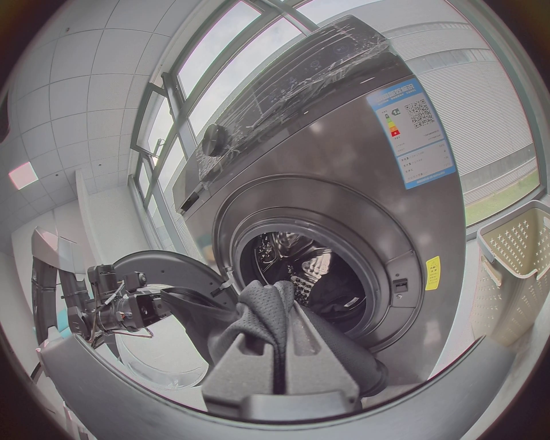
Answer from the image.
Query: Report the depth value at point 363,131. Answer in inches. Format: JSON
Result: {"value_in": 5.2}
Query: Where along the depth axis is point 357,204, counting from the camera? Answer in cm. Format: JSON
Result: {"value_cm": 16.7}
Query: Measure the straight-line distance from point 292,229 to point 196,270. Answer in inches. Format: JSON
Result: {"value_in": 10.9}
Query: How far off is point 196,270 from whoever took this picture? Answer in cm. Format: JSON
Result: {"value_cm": 33.7}
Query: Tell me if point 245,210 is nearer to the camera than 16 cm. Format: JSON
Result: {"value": false}
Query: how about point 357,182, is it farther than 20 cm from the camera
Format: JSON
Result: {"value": false}
